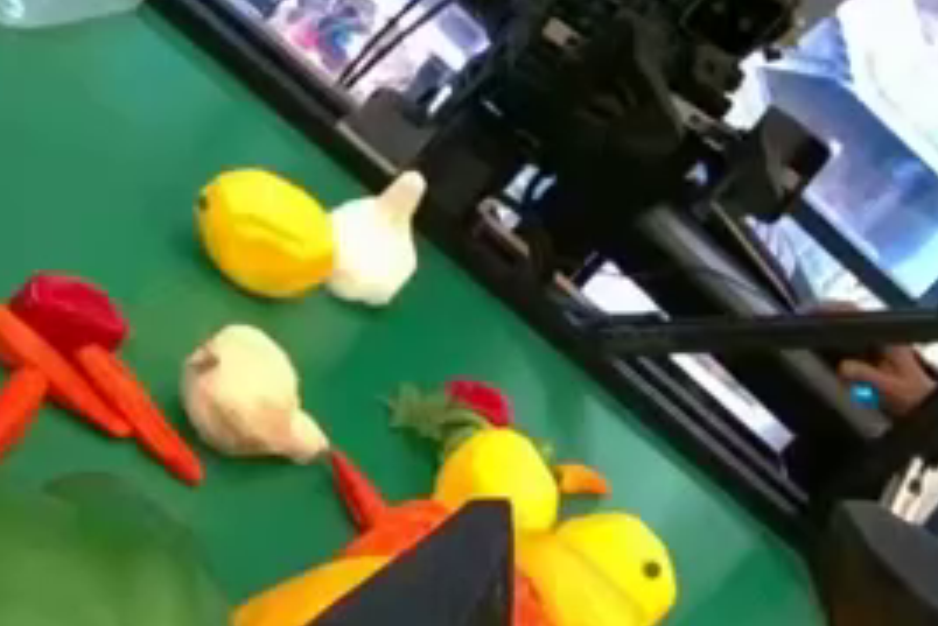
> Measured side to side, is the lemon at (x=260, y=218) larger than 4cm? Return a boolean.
True
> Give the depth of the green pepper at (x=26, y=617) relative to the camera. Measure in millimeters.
200mm.
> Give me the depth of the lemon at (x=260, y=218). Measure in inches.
19.1in.
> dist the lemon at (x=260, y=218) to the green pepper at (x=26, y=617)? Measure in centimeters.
30.5cm.
